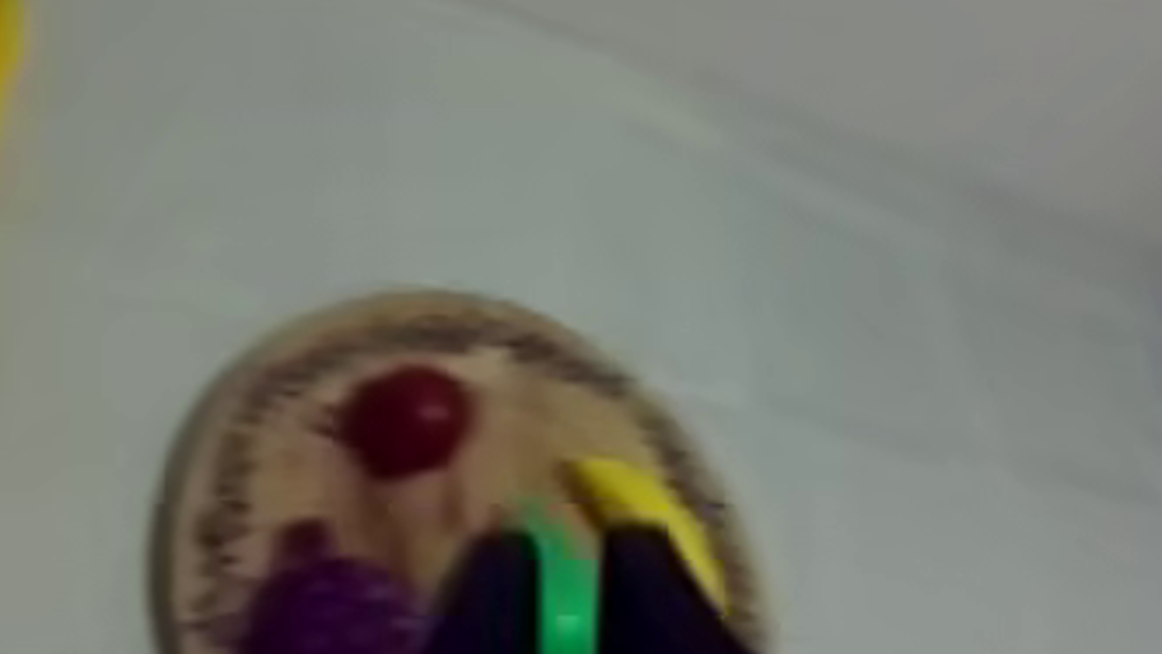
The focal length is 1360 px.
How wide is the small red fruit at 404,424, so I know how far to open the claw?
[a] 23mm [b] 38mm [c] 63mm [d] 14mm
[c] 63mm
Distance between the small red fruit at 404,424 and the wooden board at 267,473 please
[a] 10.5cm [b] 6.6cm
[b] 6.6cm
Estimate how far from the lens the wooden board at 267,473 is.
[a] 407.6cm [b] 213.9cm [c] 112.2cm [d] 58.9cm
[d] 58.9cm
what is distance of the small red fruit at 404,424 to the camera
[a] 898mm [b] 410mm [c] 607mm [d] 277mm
[c] 607mm
